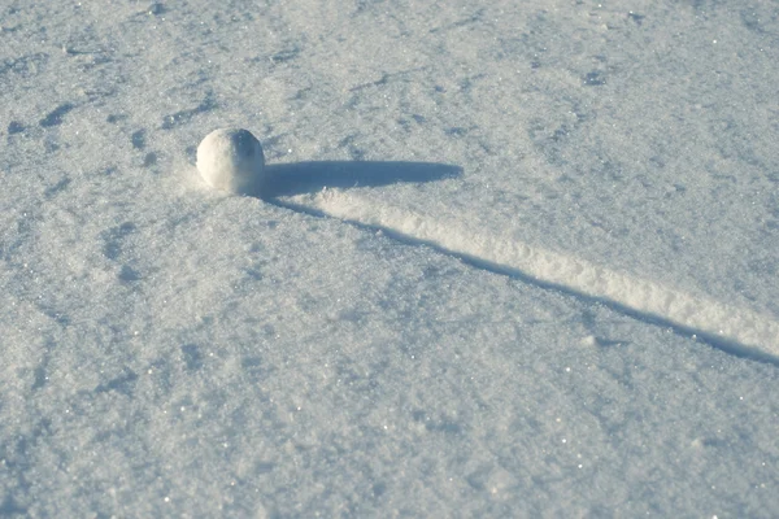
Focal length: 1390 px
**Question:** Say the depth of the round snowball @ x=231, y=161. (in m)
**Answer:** ~1.55 metres

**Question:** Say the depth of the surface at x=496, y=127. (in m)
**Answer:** ~1.72 metres

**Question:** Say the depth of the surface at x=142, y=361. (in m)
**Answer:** ~1.37 metres

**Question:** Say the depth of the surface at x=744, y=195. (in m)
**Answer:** ~1.62 metres

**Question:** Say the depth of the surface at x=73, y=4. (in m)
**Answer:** ~1.97 metres

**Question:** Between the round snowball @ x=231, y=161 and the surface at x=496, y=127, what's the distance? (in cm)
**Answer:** ~36 centimetres

